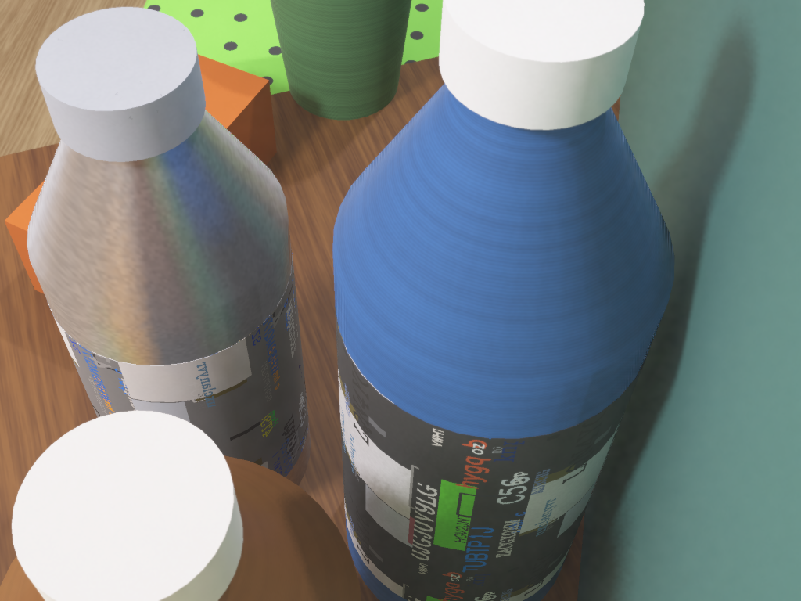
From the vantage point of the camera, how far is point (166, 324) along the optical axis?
0.690ft

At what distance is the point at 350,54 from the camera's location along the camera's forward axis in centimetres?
37.2

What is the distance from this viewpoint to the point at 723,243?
173mm

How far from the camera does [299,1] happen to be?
0.354 meters

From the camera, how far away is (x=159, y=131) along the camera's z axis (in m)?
0.188

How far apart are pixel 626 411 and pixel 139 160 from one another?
134 mm

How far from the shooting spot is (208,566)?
0.439 ft

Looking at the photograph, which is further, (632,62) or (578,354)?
(632,62)

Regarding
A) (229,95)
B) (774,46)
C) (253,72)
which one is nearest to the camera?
(774,46)

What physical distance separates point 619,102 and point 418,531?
0.242m

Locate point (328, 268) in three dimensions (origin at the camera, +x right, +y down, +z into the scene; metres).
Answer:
(-0.026, -0.011, 0.357)

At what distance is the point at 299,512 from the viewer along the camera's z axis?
0.178 metres

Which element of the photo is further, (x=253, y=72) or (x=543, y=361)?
(x=253, y=72)

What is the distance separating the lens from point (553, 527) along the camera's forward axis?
23.5 centimetres

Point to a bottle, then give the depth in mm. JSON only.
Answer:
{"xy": [495, 304], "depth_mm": 169}

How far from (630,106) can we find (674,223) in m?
0.151

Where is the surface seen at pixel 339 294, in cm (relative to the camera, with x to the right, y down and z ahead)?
(-1.2, -0.1, 19.2)

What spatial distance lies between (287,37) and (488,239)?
0.237m
